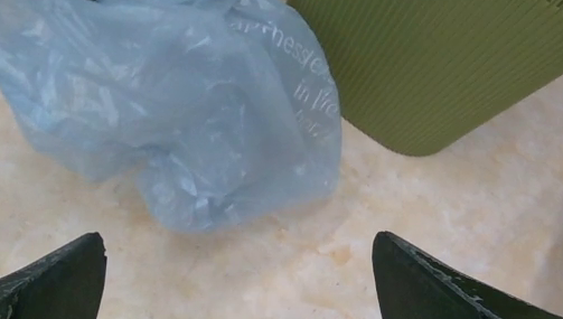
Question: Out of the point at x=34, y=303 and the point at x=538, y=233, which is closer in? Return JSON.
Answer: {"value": "point at x=34, y=303"}

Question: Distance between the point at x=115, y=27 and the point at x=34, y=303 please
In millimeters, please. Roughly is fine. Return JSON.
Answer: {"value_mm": 175}

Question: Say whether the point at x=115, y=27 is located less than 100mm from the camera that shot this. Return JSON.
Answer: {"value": false}

